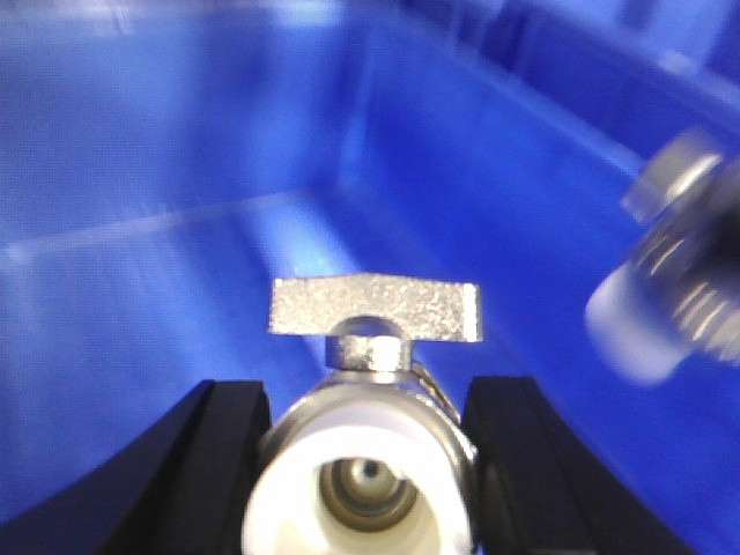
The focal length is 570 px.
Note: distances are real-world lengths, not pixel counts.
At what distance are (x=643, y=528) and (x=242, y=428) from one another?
59mm

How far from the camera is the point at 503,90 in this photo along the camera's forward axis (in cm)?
36.4

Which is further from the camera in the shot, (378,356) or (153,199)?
(153,199)

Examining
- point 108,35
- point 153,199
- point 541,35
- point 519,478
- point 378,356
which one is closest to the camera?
point 519,478

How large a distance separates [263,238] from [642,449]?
0.958 ft

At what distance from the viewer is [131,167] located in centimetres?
41.3

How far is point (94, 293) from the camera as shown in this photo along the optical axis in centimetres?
38.9

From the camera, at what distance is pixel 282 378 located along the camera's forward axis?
354 mm

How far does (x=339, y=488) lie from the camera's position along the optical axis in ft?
0.324

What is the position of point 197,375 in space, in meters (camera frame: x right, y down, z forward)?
(-0.097, 0.075, 0.349)

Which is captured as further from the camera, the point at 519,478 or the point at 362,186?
the point at 362,186

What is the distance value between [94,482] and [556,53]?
0.516 meters

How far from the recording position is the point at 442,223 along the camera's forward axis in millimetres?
440

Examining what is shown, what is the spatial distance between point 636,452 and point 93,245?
382mm

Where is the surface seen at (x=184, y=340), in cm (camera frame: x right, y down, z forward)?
(-11.0, 5.7, 36.8)

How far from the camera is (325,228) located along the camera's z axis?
18.37 inches

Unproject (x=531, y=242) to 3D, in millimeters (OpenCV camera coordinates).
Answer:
(111, -6, 363)

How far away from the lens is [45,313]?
37.5cm

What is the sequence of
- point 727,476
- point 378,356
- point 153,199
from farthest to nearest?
point 153,199, point 727,476, point 378,356

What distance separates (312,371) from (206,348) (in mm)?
70

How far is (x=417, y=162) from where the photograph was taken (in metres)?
0.451

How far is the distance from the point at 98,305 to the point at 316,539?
1.108 feet

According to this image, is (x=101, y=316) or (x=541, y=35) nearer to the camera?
(x=101, y=316)
